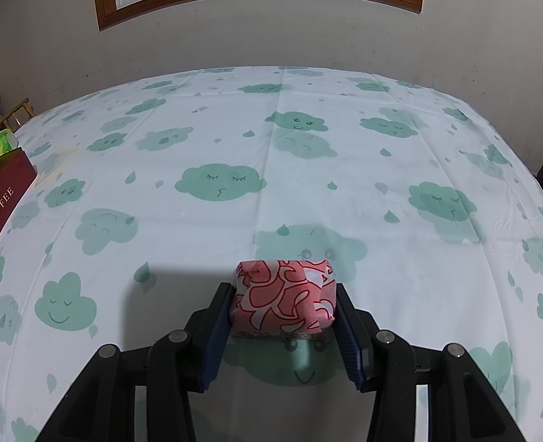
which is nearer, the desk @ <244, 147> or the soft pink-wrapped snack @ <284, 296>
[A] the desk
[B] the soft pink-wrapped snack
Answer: [B]
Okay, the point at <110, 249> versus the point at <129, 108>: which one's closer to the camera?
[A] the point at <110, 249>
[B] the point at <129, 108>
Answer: [A]
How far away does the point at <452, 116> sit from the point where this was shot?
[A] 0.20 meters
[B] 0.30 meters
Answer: [B]
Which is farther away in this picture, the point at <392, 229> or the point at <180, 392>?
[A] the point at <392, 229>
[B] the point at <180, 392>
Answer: [A]
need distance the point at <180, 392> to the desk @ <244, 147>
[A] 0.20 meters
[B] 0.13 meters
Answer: [A]
